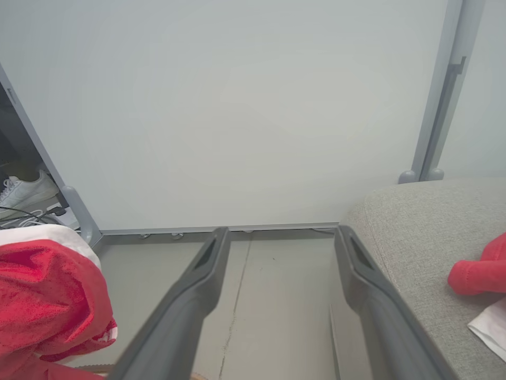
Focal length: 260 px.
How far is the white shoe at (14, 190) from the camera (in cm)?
111.6
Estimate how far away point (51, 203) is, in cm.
118.9
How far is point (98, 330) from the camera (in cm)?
26.6
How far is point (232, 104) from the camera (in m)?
0.60
